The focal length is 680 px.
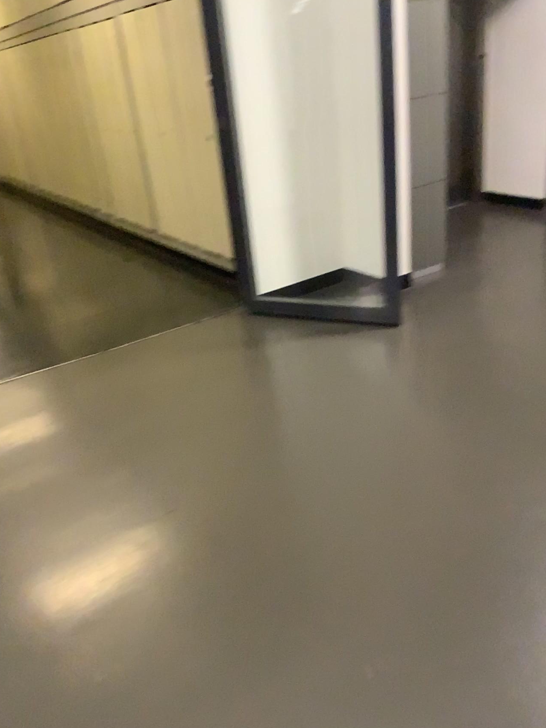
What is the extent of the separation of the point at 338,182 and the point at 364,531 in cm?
251

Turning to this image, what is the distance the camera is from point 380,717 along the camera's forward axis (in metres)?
1.58

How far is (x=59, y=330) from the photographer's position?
421 centimetres

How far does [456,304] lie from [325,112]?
1358 millimetres

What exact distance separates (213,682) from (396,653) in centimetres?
47

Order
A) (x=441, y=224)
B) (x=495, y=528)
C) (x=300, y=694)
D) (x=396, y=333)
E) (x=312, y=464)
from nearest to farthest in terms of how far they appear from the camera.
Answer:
(x=300, y=694), (x=495, y=528), (x=312, y=464), (x=396, y=333), (x=441, y=224)

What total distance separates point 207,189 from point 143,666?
322cm

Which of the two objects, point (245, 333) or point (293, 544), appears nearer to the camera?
point (293, 544)

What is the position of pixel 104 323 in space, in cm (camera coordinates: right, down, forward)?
(-106, -25, 424)

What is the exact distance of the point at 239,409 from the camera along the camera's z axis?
3034 mm

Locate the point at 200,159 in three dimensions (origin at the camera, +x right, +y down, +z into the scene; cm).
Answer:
(-46, -131, 435)

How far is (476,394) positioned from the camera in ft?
9.51

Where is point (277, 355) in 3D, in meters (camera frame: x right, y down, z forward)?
(0.02, -0.04, 3.52)

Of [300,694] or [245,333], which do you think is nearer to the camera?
[300,694]

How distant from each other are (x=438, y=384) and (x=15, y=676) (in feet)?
6.63

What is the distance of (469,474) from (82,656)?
140cm

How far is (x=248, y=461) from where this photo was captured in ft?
8.72

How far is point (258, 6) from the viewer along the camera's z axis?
3688 mm

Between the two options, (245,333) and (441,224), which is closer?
(245,333)

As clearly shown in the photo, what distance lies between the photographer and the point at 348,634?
182 centimetres

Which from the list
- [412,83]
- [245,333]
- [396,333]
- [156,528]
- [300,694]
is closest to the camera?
[300,694]

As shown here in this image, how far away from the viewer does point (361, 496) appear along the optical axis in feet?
7.78

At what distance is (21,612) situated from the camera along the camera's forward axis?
6.63ft
